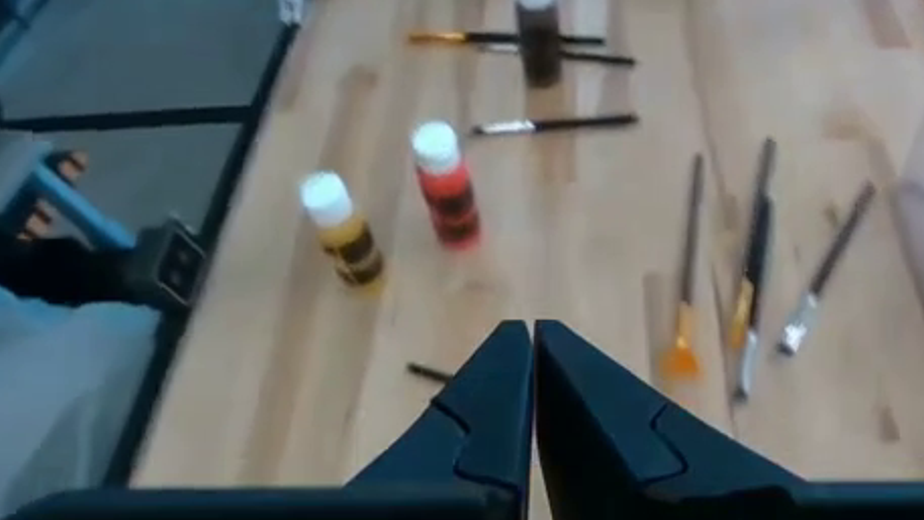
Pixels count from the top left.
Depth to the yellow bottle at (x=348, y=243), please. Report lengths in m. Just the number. 0.408
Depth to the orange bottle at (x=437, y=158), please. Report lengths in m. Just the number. 0.396
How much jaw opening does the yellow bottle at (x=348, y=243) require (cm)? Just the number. 3.1
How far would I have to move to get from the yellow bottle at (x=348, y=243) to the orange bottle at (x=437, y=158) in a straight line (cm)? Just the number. 7.7
